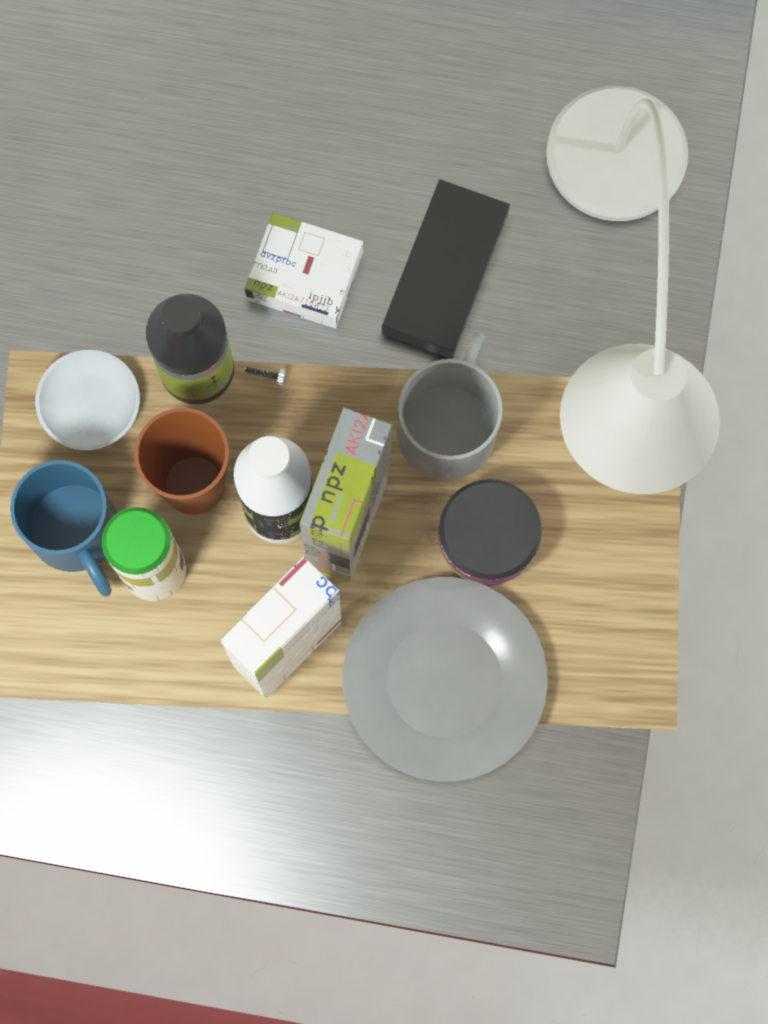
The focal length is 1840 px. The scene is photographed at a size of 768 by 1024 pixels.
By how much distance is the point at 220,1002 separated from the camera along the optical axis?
2.219 meters

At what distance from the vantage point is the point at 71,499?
154.5 centimetres

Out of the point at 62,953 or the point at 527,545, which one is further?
the point at 62,953

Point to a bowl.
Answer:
(87, 399)

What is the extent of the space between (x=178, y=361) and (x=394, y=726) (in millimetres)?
345

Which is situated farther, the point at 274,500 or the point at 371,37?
the point at 371,37

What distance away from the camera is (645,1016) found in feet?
7.291

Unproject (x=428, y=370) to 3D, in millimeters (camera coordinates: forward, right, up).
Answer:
(1507, 37, 116)

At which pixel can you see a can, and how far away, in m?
(144, 553), 1.404 m

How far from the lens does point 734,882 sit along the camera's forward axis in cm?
225.7

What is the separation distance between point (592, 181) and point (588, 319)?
12.1 centimetres

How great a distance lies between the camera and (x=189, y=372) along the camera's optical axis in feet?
4.834

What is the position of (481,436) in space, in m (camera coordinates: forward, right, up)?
(1.561, 0.083, 0.064)

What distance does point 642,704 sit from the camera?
4.984ft

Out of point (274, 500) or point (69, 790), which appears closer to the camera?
point (274, 500)

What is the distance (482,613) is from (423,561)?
0.067 m

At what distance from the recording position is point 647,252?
160.1 centimetres

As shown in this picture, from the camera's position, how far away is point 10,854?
4.881 ft

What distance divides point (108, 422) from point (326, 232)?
24.7 centimetres
